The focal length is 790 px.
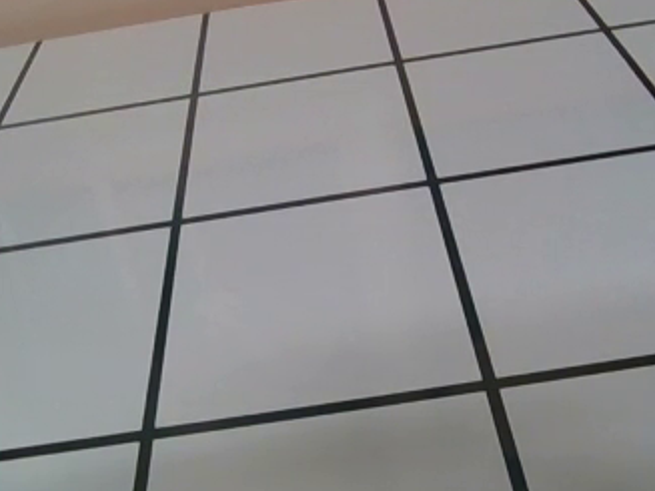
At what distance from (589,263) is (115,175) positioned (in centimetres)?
19.8

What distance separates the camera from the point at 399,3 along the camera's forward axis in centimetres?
43.0

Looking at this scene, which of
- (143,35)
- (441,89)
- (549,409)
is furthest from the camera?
(143,35)

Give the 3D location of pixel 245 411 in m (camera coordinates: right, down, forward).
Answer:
(-0.024, 0.048, 0.231)

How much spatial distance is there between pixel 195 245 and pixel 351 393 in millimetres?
95

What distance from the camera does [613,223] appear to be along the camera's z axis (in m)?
0.27

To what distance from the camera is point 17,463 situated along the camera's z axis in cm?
22.9

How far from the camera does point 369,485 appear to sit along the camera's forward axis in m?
0.21

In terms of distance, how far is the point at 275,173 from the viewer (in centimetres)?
32.3

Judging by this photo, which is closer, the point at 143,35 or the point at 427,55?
the point at 427,55

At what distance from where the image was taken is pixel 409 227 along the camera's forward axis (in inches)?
11.15

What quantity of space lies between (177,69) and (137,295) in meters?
0.17

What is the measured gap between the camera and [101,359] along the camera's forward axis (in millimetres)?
256

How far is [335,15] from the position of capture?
16.94 inches

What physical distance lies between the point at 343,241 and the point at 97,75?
0.668 feet

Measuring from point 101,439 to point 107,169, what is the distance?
0.485 ft

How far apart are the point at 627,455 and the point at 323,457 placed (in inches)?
3.12

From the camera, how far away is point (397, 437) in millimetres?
216

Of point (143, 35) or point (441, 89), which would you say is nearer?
point (441, 89)

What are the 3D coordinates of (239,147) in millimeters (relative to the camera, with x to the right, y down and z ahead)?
(-38, -42, 342)

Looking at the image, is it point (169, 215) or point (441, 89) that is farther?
point (441, 89)

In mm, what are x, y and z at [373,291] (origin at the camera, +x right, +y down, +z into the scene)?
(15, 15, 261)

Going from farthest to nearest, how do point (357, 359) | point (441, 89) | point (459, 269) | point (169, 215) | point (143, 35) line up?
point (143, 35), point (441, 89), point (169, 215), point (459, 269), point (357, 359)
